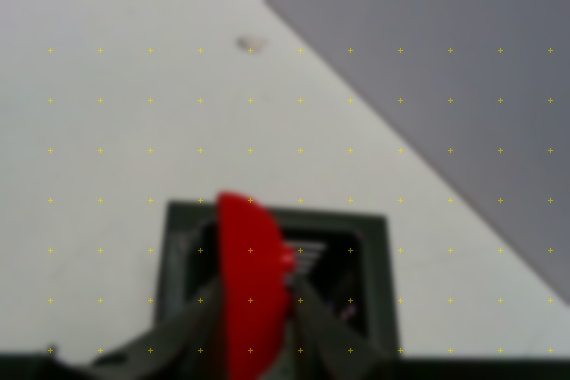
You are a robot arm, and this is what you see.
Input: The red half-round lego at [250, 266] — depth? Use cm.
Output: 13.5 centimeters
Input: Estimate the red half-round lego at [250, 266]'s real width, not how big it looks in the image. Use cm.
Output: 2.0 centimeters
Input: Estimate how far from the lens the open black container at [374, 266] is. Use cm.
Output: 19.2 centimeters
